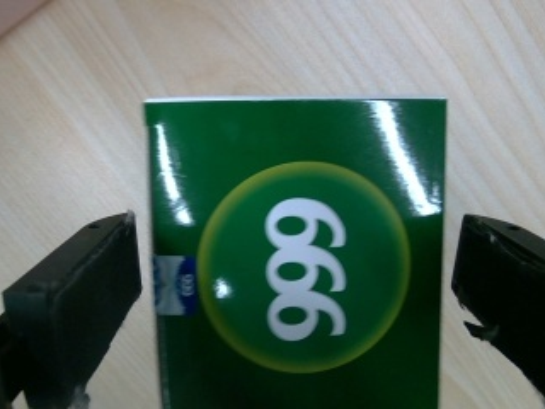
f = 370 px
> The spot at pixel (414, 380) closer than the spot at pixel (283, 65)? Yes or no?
Yes
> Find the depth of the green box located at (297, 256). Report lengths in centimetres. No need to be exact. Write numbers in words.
Nine centimetres
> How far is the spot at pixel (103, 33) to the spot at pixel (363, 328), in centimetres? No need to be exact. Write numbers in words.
Fifteen centimetres
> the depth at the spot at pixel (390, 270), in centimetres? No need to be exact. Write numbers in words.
Ten centimetres
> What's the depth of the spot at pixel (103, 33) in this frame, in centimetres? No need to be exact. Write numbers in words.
Fifteen centimetres
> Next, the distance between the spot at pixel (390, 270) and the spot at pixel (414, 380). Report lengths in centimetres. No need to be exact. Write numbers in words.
Three centimetres
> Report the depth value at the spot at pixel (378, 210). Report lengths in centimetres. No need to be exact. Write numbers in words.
Nine centimetres
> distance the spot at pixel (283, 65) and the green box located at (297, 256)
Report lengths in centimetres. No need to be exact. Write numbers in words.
Ten centimetres
